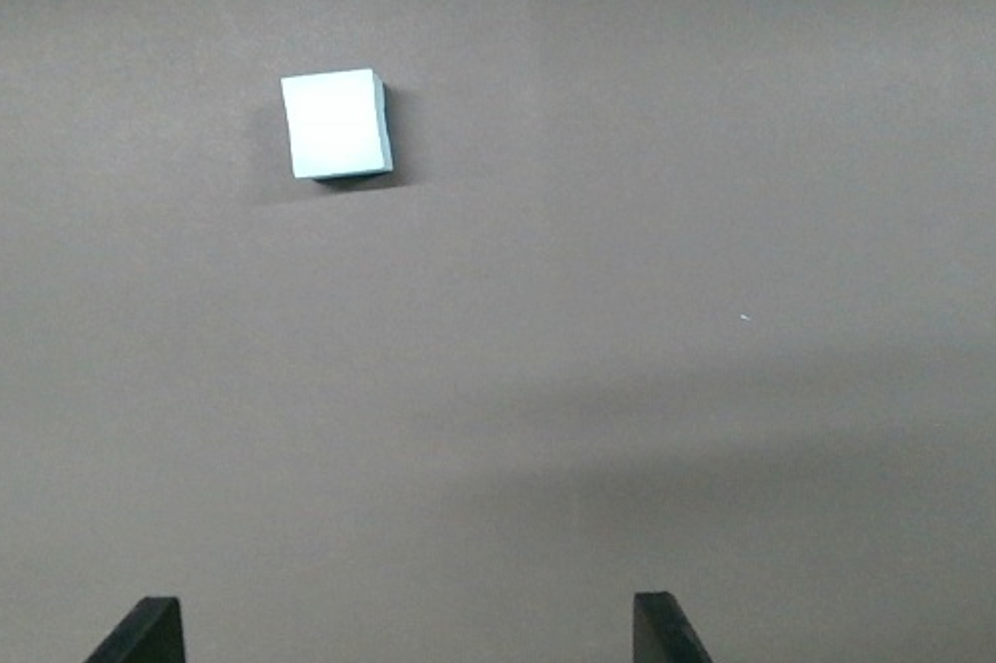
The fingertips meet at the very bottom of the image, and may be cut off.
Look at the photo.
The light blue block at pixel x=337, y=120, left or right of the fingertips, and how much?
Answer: My estimate is 6.8 cm left.
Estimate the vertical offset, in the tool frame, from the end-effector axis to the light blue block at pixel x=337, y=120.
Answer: It's 18.0 cm up in the gripper's frame.
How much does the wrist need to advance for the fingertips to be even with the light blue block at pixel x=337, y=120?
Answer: That'd be 34.1 cm.
